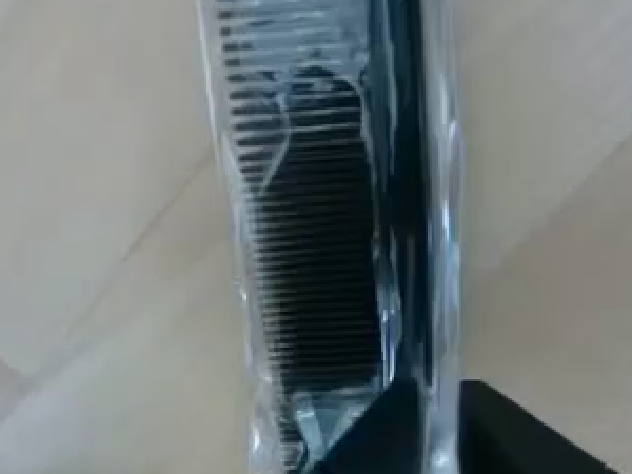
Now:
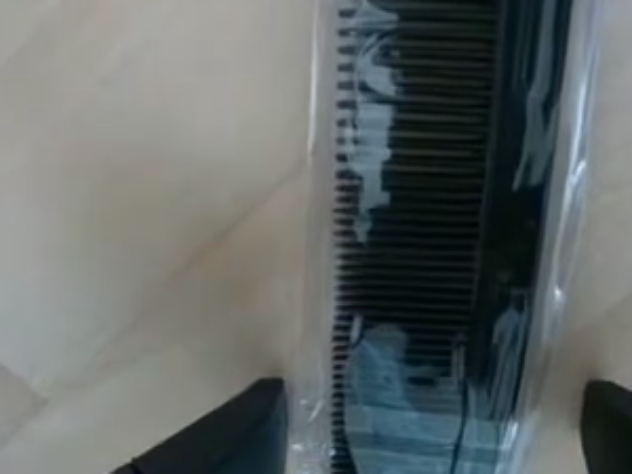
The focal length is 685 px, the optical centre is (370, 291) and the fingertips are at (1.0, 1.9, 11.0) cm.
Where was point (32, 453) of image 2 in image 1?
[28, 432]
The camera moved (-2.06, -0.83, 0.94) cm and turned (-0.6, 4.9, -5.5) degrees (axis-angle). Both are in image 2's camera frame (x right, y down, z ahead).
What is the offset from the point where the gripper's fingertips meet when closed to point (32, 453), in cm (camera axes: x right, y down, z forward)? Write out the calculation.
In image 1: (28, 432)
Lens distortion: small
With the camera's turn undone = (28, 432) rotated by (0.6, -4.9, 5.5) degrees = (-60, 393)
Disparity in x = -60 - 32 = -92 px
Pixels from centre = -60 - 370 = -430 px
Depth = (focal length * move right - pixels from centre * move ahead) / disparity = (685 * (-2.06) - (-430) * 0.94) / (-92) = (-1411.1 - (-404.2)) / (-92) = -1006.9 / (-92) = 10.9 cm
Right of the camera = (x - centre x) * depth / focal length = (32 - 370) * 10.9 / 685 = -5.4 cm
Down from the camera = (y - centre y) * depth / focal length = (453 - 291) * 10.9 / 685 = 2.6 cm
From the fingertips = (right, down, depth) - fingertips = (-5.4, 2.6, 10.9) - (1.0, 1.9, 11.0) = (-6.4, 0.7, -0.1) cm
Between the fingers? no
